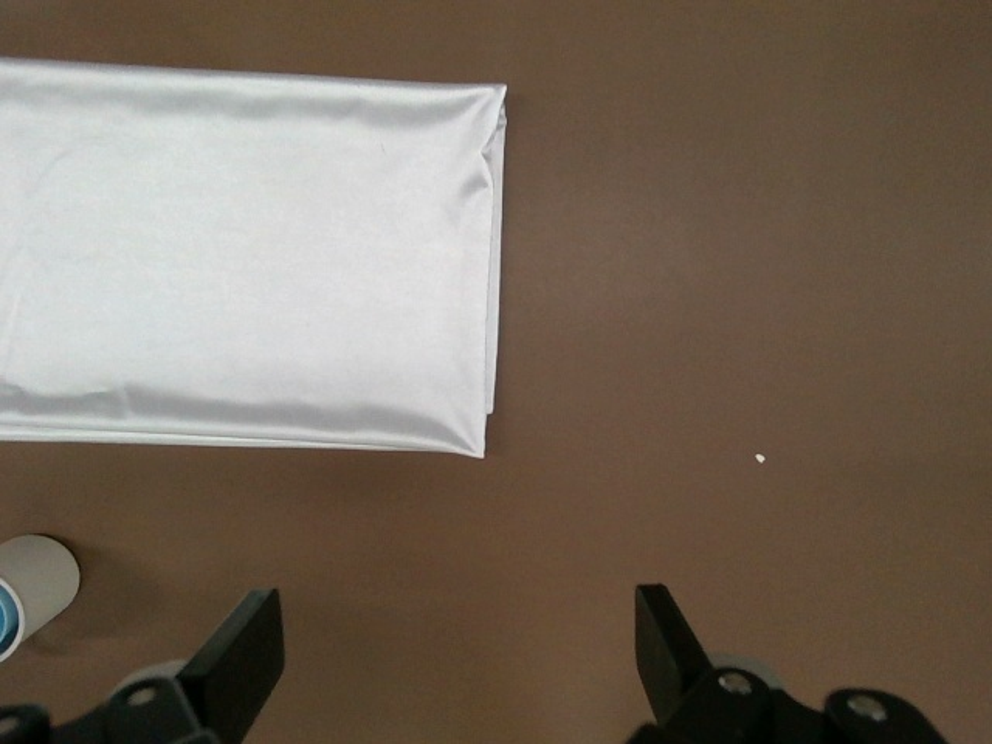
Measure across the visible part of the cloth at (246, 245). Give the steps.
True size: about 34.7 cm
Edge pixels: (240, 444), (253, 74)
Size in the image = sqrt((253 - 240)^2 + (444 - 74)^2) = 370 px
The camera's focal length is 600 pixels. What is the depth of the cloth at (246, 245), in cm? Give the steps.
Distance from the camera = focal length * true size / size in the image = 600 * 34.7 / 370 = 56.3 cm
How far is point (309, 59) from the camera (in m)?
0.55
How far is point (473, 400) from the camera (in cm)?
58.4
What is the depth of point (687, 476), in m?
0.61
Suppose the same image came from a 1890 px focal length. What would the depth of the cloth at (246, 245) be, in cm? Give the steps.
Distance from the camera = focal length * true size / size in the image = 1890 * 34.7 / 370 = 177.3 cm
